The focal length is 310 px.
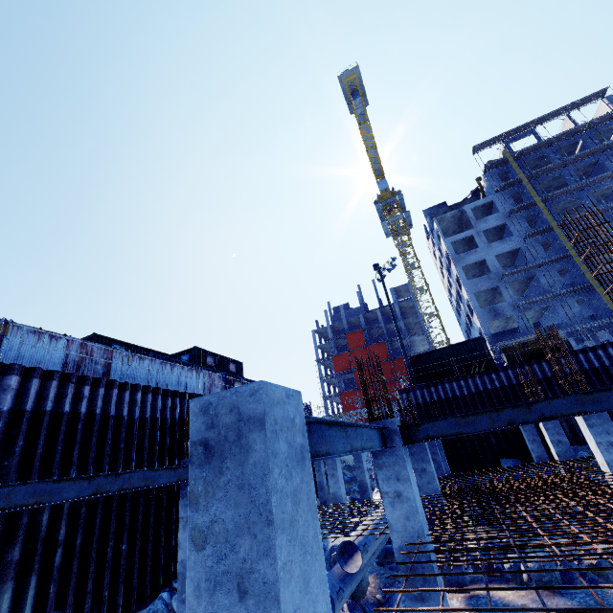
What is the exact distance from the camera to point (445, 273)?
50.7m

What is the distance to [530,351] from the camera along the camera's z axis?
2186 centimetres

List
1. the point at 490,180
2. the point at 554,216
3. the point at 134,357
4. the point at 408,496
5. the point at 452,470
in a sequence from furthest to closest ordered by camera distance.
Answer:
1. the point at 490,180
2. the point at 554,216
3. the point at 452,470
4. the point at 134,357
5. the point at 408,496

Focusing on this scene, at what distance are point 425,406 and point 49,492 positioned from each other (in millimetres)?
21384

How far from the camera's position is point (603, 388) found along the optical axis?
5.20m

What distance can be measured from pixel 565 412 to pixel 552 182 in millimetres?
48882

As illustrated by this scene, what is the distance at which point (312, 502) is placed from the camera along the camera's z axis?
2.12 meters

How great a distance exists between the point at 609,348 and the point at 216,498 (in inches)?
1000

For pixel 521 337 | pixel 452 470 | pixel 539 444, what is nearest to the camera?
pixel 539 444

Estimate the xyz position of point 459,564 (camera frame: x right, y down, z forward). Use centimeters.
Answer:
(264, 446, 530)

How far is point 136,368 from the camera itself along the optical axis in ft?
49.6

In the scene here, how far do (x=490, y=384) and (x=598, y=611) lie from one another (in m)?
20.8

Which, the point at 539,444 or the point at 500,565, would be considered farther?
the point at 539,444

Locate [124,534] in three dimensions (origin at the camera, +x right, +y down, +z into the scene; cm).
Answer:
(-590, 743, 997)

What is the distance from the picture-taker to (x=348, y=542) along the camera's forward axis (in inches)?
337

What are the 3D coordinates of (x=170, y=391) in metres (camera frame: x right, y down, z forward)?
(-5.98, 3.71, 13.42)

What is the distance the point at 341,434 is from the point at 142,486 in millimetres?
5180

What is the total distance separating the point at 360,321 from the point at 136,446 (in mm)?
63733

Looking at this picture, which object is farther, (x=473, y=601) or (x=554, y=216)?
(x=554, y=216)

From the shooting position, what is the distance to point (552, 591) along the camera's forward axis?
7777mm

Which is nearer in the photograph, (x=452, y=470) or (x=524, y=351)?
(x=452, y=470)

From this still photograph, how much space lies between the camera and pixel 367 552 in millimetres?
7922

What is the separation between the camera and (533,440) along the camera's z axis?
54.9 feet
